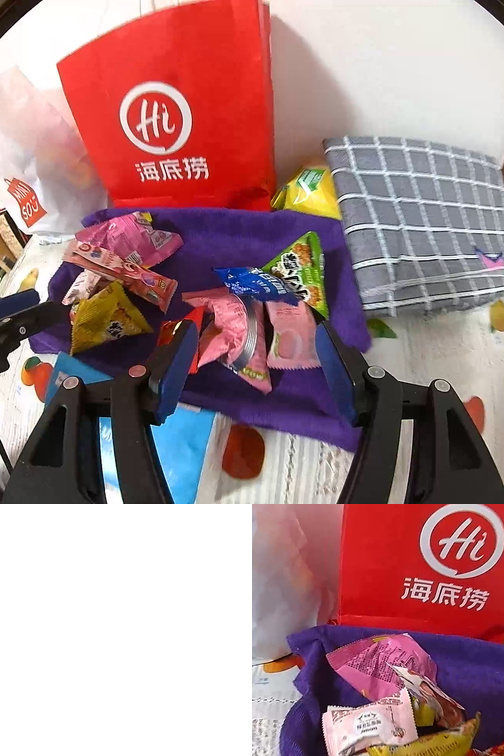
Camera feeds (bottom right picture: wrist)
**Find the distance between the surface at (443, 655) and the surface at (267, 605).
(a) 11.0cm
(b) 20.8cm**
b

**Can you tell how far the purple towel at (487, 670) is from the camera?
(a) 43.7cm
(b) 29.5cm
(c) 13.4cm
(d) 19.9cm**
b

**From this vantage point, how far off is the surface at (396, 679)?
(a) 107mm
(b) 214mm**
b

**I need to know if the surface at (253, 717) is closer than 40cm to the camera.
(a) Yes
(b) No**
a

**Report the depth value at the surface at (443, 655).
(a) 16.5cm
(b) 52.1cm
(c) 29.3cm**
c

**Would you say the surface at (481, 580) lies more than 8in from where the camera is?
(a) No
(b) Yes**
b

